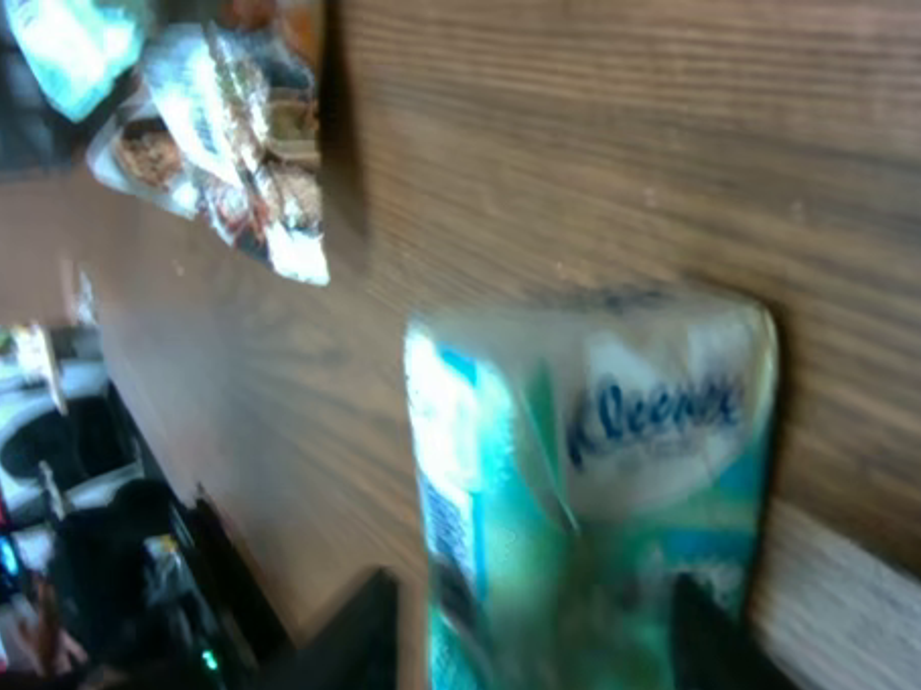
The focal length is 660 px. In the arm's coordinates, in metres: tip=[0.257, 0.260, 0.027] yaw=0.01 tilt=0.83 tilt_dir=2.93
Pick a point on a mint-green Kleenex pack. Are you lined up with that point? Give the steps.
Mint-green Kleenex pack: at (591, 396)
Going straight down, the gripper lands at: (550, 603)
Gap right in the image ≈ 0.008 m
Gap up in the image ≈ 0.034 m
Image right, in the arm's axes = (cos(yaw), sin(yaw)) = (cos(0.01), sin(0.01)) = (1.000, 0.010)
Image up, in the arm's axes = (-sin(yaw), cos(yaw)) = (-0.010, 1.000)
Move = gap right × image right + gap up × image up = 0.008 × (1.000, 0.010) + 0.034 × (-0.010, 1.000) = (0.008, 0.034) m
Goal = tip + move = (0.257, 0.260) + (0.008, 0.034) = (0.265, 0.294) m
Length of the move = √(0.008² + 0.034²) = 0.035 m
Lined up (within 0.02 m)? 0.035 ≥ 0.02, so no
